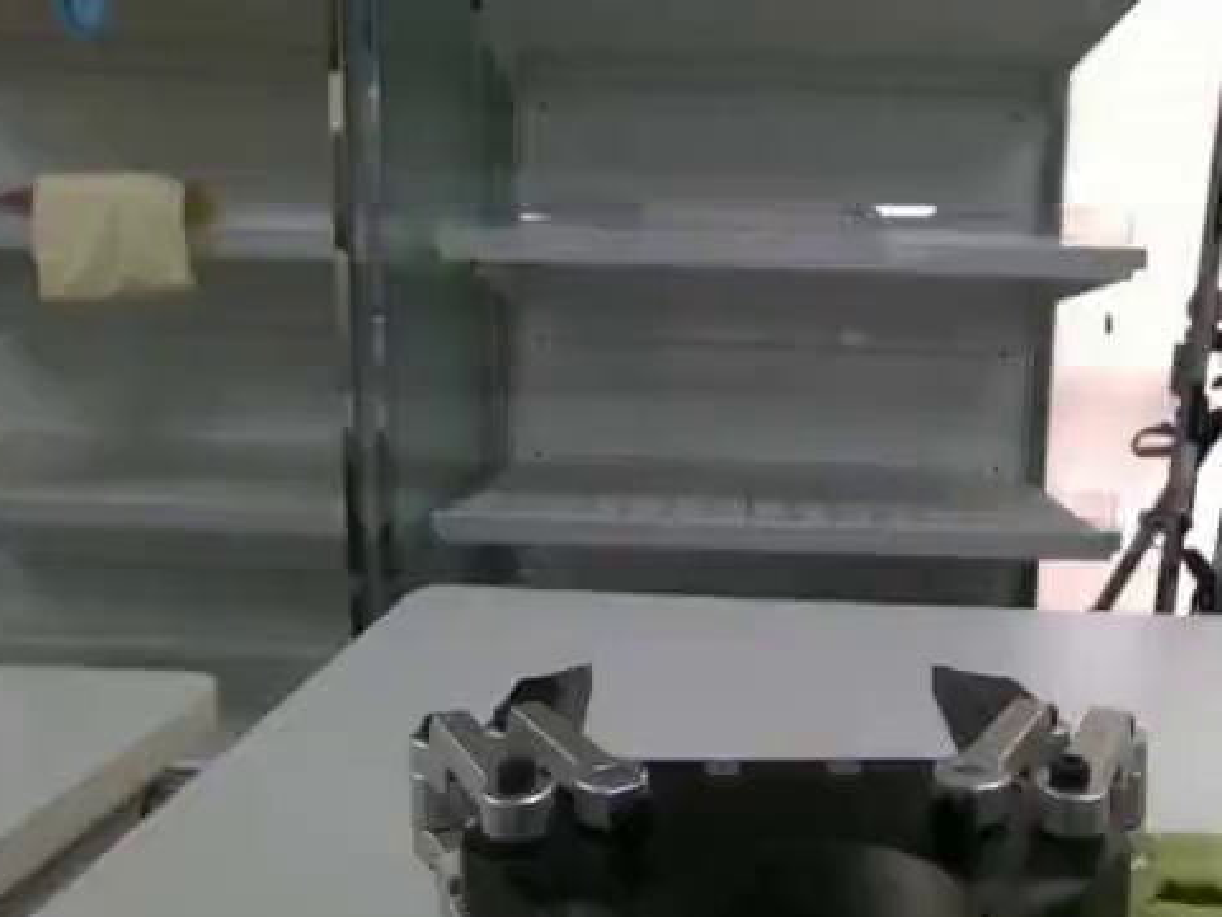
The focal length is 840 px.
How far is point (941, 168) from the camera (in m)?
1.399
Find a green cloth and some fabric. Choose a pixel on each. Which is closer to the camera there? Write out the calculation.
Green cloth: pixel (1218, 887), depth ≈ 31.7 cm
Fabric: pixel (107, 219), depth ≈ 103.6 cm
Comparison: 31.7 < 103.6
Answer: green cloth
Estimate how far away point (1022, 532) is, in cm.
108.9
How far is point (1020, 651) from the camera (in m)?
0.541
